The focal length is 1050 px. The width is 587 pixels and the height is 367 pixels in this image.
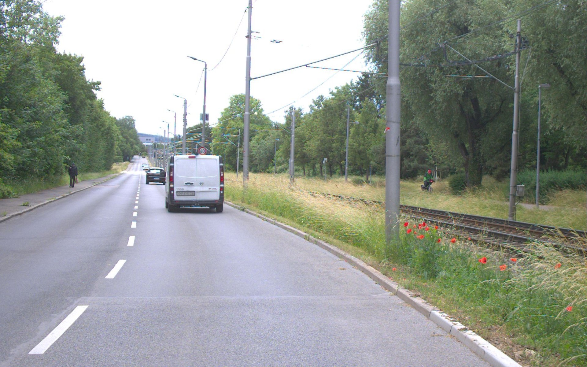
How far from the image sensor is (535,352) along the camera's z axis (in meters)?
8.30

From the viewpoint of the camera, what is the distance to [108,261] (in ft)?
56.5

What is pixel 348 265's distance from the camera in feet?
54.0

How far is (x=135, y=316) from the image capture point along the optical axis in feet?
35.5

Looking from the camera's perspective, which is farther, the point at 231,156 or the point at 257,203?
the point at 257,203

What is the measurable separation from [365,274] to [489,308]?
4.86 meters

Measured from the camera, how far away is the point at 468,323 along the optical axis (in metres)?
9.85

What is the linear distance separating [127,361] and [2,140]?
3465 centimetres

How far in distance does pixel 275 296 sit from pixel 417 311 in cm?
216

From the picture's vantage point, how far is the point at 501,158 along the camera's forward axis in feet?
236

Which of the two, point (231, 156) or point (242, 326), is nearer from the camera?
point (242, 326)

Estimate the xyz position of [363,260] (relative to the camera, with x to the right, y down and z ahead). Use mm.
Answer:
(1135, 1255, 16462)

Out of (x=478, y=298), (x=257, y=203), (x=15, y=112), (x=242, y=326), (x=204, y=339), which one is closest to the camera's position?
(x=204, y=339)

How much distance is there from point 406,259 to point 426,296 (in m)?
4.35

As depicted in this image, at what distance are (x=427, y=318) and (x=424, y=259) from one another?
3193mm

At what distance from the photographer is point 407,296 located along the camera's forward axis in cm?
1229

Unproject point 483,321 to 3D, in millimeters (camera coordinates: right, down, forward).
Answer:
(1778, 1306, 9695)

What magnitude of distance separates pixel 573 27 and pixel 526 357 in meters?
45.4

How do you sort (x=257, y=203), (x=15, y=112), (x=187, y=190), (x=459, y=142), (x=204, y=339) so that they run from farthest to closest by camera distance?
(x=459, y=142), (x=15, y=112), (x=257, y=203), (x=187, y=190), (x=204, y=339)

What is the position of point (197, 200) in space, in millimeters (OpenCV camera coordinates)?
(-3044, 660, 34038)

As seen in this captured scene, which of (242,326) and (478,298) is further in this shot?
(478,298)

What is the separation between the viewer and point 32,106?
53722 millimetres

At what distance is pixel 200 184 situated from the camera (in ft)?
112
